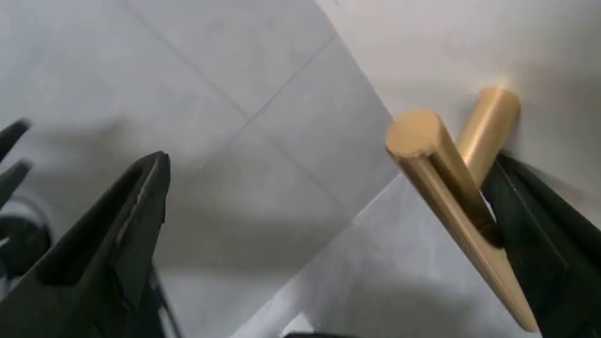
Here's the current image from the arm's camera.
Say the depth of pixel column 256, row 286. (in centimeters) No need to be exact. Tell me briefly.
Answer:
From the viewpoint of this photo, pixel column 256, row 286 is 91 centimeters away.
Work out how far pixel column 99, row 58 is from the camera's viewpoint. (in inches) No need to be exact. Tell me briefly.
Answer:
The range from the camera to pixel column 99, row 58 is 20 inches.
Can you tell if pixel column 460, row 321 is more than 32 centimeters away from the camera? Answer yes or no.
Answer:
yes
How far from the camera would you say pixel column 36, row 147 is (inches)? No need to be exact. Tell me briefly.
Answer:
Along the camera's viewing axis, pixel column 36, row 147 is 22 inches out.
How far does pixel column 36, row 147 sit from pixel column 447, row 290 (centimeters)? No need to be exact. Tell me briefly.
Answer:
Between pixel column 447, row 290 and pixel column 36, row 147, the distance is 72 centimeters.
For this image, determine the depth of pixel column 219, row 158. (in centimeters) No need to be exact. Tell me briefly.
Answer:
The distance from the camera to pixel column 219, row 158 is 67 centimeters.
